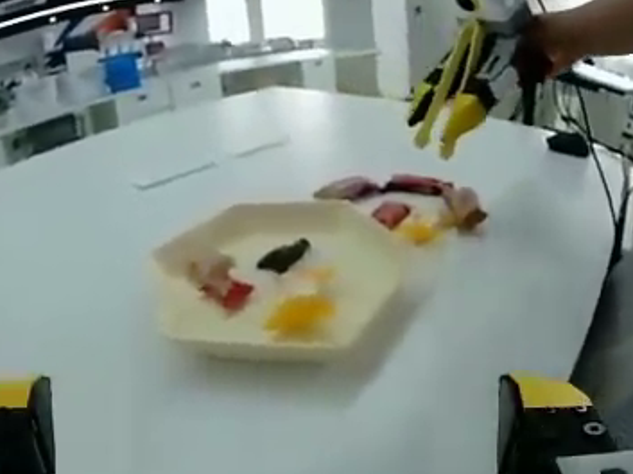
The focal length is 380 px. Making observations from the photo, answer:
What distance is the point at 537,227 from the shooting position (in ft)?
1.277

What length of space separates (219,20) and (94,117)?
4.130 m

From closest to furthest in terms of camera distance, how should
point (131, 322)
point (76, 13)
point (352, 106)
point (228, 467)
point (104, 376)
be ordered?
point (228, 467)
point (104, 376)
point (131, 322)
point (352, 106)
point (76, 13)

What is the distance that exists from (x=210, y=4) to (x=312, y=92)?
577.5 cm

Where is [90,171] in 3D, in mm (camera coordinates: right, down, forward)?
(-451, -129, 657)

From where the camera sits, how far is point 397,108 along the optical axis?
3.050 ft

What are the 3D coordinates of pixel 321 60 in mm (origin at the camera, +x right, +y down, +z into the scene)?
(79, -1598, 3189)

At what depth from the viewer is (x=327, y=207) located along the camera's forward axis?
1.262 ft

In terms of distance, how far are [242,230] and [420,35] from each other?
17.144 feet

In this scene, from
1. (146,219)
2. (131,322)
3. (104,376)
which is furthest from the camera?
(146,219)

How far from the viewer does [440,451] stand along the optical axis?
0.184m

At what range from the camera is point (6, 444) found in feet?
0.181

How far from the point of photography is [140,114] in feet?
7.315

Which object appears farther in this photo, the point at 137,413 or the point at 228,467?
the point at 137,413

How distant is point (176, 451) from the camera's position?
0.186 meters

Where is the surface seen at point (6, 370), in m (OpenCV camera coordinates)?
(-0.250, 0.116, 0.220)

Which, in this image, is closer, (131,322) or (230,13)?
(131,322)

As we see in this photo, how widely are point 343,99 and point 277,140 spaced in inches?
17.14

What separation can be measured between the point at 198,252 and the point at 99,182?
1.253 ft

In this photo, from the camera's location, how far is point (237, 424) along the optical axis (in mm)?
206

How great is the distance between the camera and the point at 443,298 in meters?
0.301

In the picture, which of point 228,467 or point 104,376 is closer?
point 228,467

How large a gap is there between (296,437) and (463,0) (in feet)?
1.250
